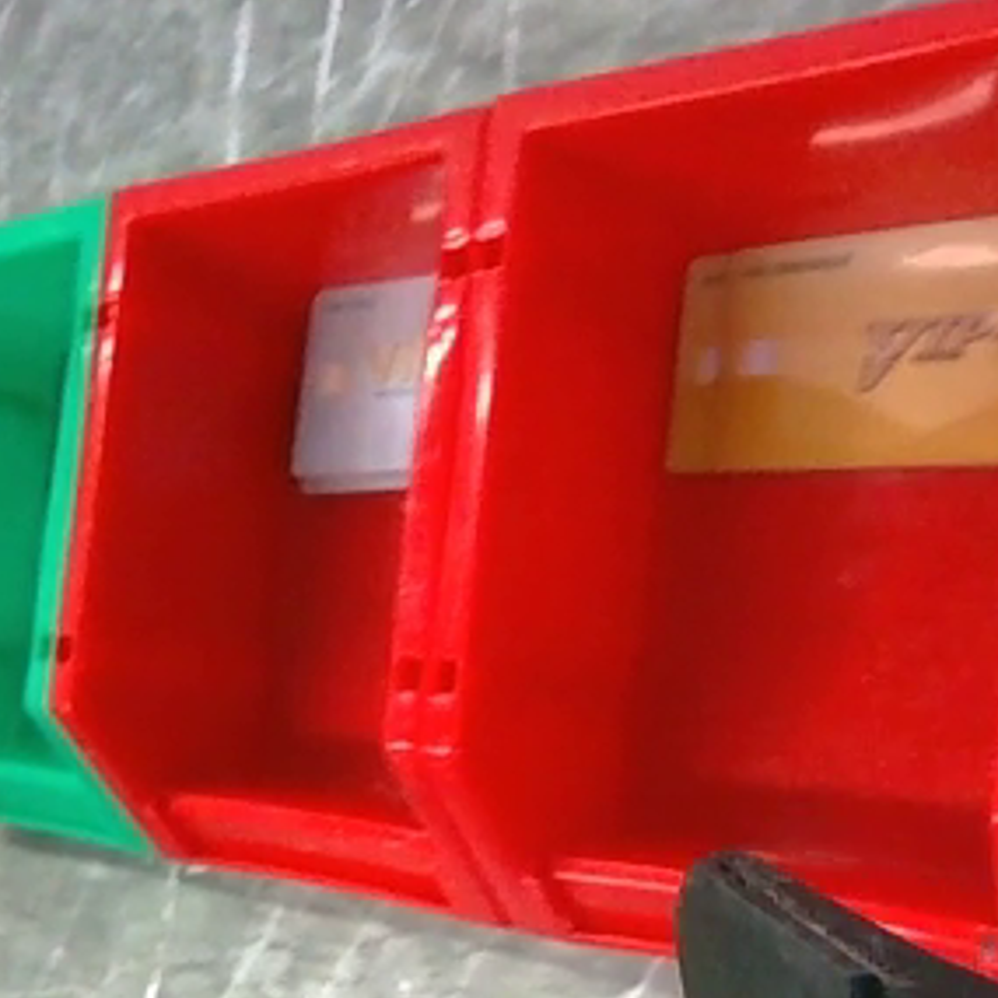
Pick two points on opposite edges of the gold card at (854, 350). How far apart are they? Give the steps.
Physical size ~ 5.4 cm
Edge pixels: (852, 236), (857, 467)
Size in the image = sqrt((857 - 852)**2 + (467 - 236)**2) = 231 px
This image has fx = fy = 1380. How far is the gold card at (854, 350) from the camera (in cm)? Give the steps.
Depth = focal length * physical size / size in the image = 1380 * 5.4 / 231 = 32.3 cm
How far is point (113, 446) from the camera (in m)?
0.362
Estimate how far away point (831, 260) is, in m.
0.317
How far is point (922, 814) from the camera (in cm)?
29.7
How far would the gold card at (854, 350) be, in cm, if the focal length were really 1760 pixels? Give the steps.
Depth = focal length * physical size / size in the image = 1760 * 5.4 / 231 = 41.1 cm
